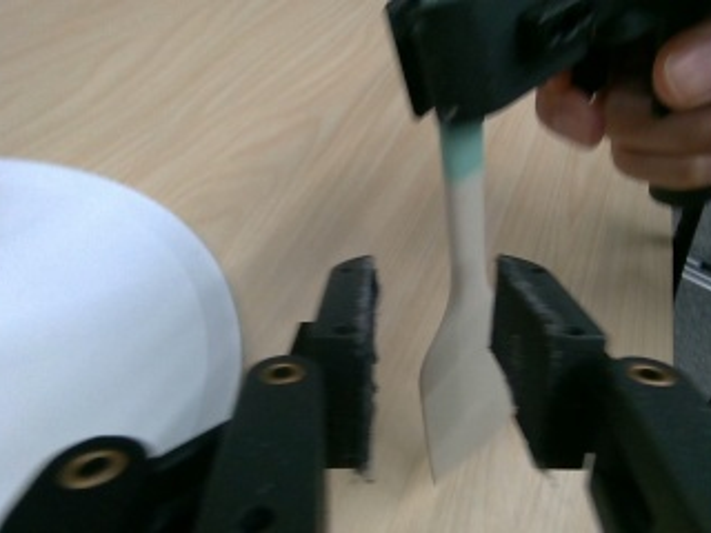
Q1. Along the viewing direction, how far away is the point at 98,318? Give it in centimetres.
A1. Around 18.9 cm

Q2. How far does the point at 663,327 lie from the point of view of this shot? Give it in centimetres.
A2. Around 24.8 cm

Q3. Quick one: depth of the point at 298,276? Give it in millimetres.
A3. Around 230 mm

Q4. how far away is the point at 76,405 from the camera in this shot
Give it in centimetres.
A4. Around 16.9 cm

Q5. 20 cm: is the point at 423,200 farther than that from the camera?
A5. Yes

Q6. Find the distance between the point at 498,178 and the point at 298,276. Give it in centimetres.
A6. Around 15.1 cm

